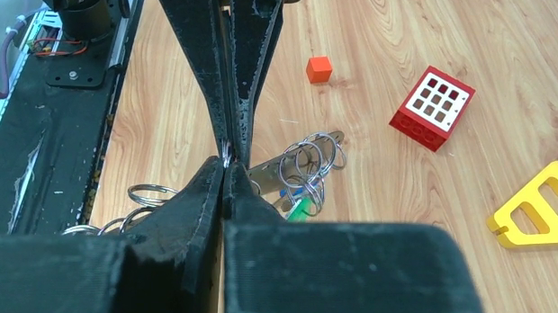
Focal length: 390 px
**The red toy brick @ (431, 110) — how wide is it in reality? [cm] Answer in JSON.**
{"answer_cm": 6.2}

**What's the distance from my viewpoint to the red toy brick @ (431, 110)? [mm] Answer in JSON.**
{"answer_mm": 459}

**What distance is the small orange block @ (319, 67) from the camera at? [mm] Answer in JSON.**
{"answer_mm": 500}

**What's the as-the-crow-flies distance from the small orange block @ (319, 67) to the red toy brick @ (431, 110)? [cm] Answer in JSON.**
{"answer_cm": 14.4}

